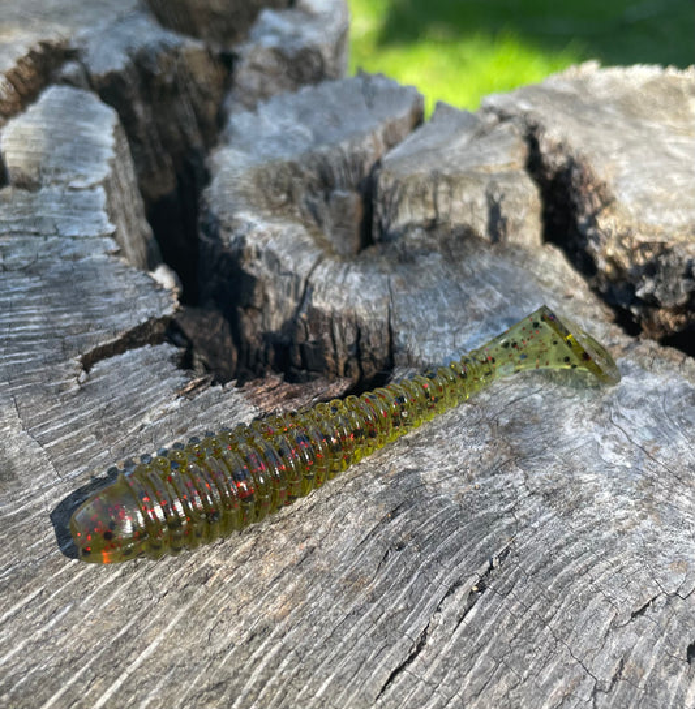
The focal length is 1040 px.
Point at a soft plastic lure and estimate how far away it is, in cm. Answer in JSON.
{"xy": [301, 447], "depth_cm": 16.3}
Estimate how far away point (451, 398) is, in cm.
17.7
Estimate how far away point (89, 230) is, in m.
0.201
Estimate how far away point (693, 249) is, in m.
0.199
